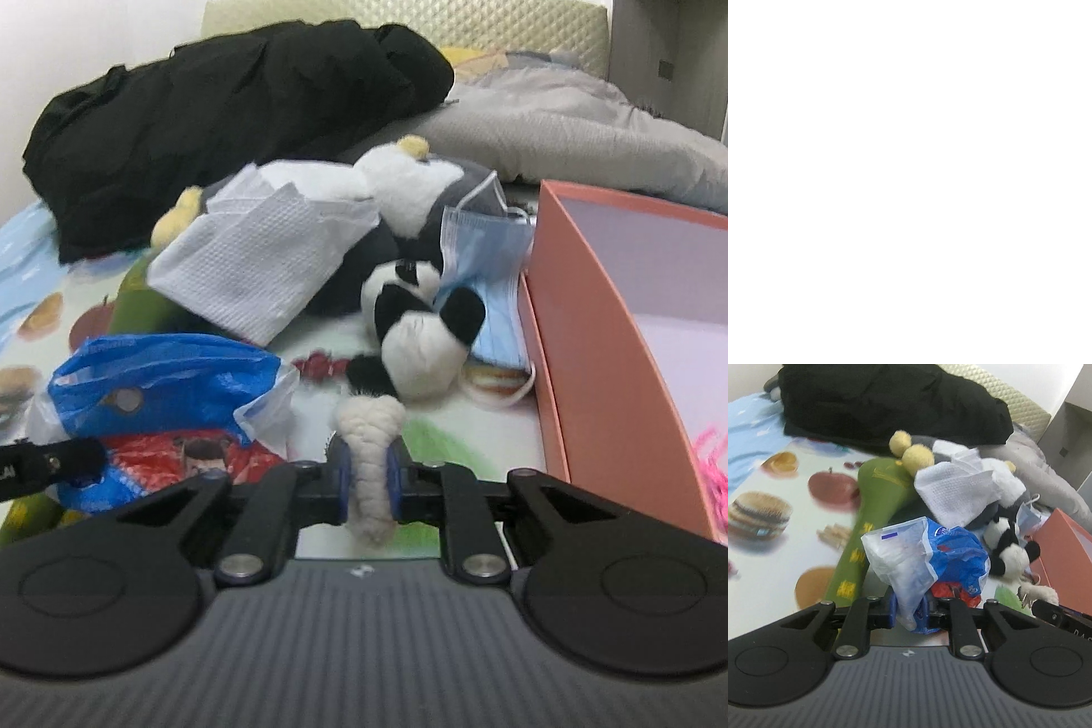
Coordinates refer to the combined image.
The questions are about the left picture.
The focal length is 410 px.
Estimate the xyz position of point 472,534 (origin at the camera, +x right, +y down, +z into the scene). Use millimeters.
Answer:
(19, 30, 67)

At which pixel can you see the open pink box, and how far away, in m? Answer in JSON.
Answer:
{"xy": [598, 337], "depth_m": 0.176}

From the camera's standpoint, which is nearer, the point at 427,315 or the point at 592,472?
the point at 592,472

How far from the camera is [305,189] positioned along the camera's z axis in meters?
0.30

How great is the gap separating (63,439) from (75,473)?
0.089 ft

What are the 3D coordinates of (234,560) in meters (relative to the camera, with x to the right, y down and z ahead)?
(-0.020, 0.031, 0.058)

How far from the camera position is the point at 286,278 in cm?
29.6

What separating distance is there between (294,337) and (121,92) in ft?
1.59

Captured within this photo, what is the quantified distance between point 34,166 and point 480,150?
2.130 feet

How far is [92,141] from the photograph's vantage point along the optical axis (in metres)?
0.41

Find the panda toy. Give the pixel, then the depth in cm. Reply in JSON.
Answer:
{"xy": [416, 331], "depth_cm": 25.9}

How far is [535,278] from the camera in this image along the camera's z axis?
1.007 feet

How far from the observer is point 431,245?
1.068ft

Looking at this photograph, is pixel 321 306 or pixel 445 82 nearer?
pixel 321 306

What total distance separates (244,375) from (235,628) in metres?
0.19

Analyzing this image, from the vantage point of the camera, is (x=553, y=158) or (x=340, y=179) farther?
(x=553, y=158)

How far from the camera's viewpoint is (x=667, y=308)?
12.70 inches

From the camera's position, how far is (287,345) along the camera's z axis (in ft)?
1.06

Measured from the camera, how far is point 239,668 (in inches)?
1.46
